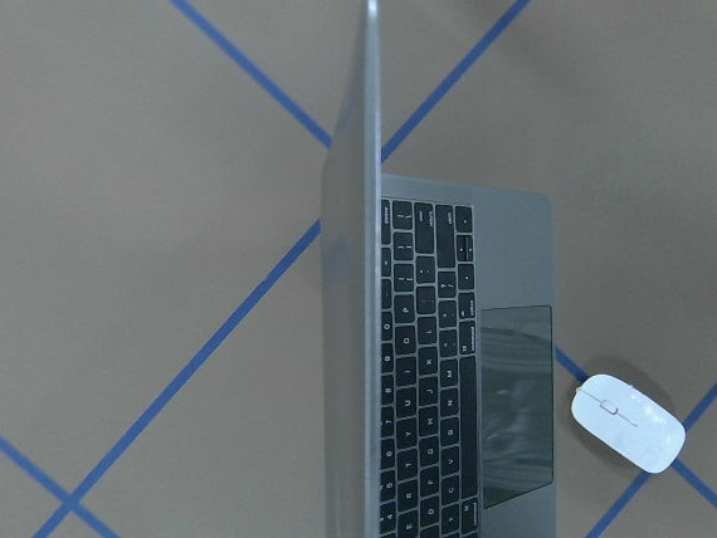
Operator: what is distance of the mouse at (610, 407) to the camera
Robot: Somewhere near 545 mm.
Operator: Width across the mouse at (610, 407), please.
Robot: Close to 59 mm.
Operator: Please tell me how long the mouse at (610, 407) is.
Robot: Estimated 110 mm.
